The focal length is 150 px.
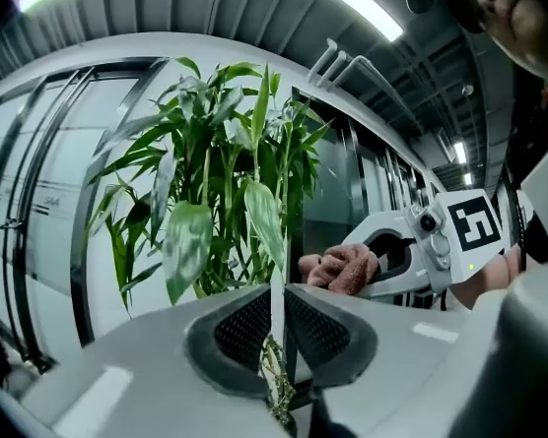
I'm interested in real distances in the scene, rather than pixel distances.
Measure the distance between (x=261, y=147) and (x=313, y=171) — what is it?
0.691ft

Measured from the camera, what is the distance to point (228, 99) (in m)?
0.23

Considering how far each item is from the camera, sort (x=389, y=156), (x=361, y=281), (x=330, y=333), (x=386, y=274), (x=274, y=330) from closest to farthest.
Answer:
1. (x=330, y=333)
2. (x=361, y=281)
3. (x=386, y=274)
4. (x=274, y=330)
5. (x=389, y=156)

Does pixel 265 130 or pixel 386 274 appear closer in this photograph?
pixel 386 274

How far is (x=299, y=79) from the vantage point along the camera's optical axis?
3.893 ft

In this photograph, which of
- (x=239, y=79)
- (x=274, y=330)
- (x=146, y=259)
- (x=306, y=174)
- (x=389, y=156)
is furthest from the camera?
(x=389, y=156)

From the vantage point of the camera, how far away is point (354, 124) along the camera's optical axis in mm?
1376

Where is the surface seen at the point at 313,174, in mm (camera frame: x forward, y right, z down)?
(465, 131, -146)

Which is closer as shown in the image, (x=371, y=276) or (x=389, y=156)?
(x=371, y=276)

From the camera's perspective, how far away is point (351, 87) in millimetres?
1460

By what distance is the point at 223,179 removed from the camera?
0.32m

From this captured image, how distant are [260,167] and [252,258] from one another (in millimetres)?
213

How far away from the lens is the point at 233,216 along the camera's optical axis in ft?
0.94

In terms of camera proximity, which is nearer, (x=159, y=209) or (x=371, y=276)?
(x=371, y=276)

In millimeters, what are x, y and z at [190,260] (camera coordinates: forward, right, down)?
(143, -88, 44)

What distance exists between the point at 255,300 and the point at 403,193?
2295 millimetres

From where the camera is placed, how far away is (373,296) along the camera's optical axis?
127 millimetres

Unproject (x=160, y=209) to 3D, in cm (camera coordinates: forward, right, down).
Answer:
(18.6, -16.6, -1.3)

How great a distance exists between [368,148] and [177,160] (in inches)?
79.55

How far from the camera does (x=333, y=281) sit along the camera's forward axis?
0.352 feet

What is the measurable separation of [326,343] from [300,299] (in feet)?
0.10

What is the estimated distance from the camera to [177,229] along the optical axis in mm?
160

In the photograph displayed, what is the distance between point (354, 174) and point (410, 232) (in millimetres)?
1311
